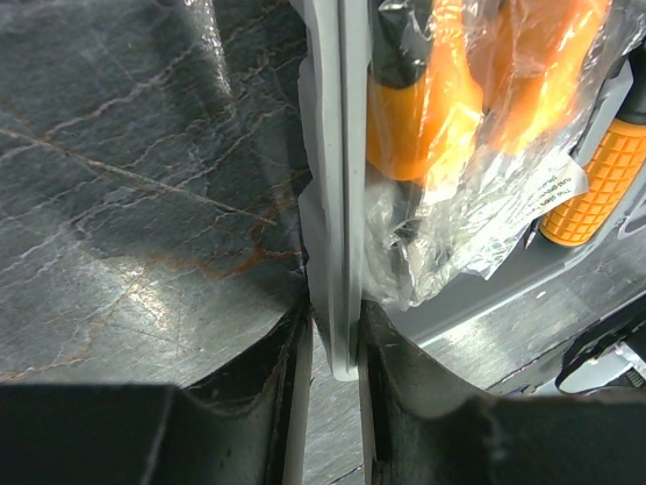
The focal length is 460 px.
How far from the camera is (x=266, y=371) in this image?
0.276ft

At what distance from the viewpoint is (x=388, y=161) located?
86mm

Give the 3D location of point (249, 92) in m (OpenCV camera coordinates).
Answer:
(-0.014, -0.029, 0.087)

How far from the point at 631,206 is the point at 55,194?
7.12 inches

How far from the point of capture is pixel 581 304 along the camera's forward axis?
340 millimetres

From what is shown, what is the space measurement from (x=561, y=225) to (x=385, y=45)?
11.4 cm

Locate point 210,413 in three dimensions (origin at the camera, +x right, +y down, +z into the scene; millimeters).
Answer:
(-10, 16, 42)

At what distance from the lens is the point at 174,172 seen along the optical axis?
0.092 m

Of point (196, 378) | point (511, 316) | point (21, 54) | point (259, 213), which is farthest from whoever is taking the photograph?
point (511, 316)

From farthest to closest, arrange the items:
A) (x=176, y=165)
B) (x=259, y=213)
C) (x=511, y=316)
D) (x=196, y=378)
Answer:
(x=511, y=316) → (x=196, y=378) → (x=259, y=213) → (x=176, y=165)

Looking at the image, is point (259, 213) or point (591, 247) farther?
point (591, 247)

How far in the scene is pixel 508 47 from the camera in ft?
0.261

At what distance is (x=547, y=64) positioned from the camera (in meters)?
0.081

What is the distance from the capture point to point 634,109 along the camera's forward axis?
0.120 metres

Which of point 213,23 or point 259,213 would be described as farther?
point 259,213

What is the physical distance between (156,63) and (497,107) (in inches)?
2.48

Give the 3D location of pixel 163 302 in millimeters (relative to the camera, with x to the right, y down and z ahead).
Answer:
(-41, 15, 117)

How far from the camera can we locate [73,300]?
0.103 meters

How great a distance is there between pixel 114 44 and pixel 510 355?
346mm

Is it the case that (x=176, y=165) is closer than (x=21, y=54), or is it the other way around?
(x=21, y=54)

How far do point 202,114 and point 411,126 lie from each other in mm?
39

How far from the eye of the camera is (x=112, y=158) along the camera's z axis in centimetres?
8.4

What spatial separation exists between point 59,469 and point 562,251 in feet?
0.588
